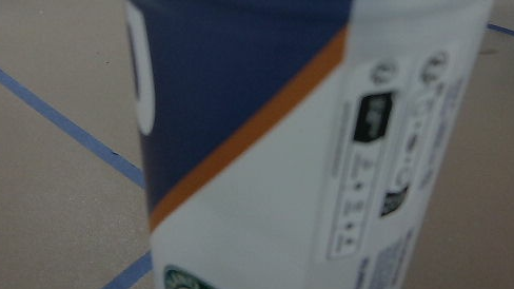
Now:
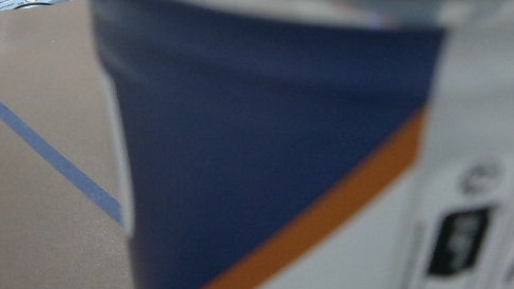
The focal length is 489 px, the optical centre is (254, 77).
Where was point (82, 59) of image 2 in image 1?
[70, 28]
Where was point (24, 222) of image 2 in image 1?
[25, 165]
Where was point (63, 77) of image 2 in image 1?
[53, 44]
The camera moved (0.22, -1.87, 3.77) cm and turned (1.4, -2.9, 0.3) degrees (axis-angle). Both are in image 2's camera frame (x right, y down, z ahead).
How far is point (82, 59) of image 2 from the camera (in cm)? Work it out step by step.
In image 1: (70, 28)
Lens distortion: small
Corrected for the turn = (70, 28) rotated by (-1.4, 2.9, -0.3) degrees = (98, 42)
Parallax in y = 42 - 59 = -17 px
Pixels from centre = 42 - 77 = -35 px
Depth = (focal length × move down - pixels from centre × move ahead) / parallax = (489 × (-1.87) - (-35) × 3.77) / (-17) = (-914.43 - (-131.95)) / (-17) = -782.48 / (-17) = 46.0 cm
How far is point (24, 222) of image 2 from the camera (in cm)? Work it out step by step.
In image 1: (25, 165)
Lens distortion: small
Corrected for the turn = (25, 165) rotated by (-1.4, 2.9, -0.3) degrees = (54, 176)
Parallax in y = 176 - 222 = -46 px
Pixels from centre = 176 - 77 = 99 px
Depth = (focal length × move down - pixels from centre × move ahead) / parallax = (489 × (-1.87) - 99 × 3.77) / (-46) = (-914.43 - 373.23) / (-46) = -1287.66 / (-46) = 28.0 cm
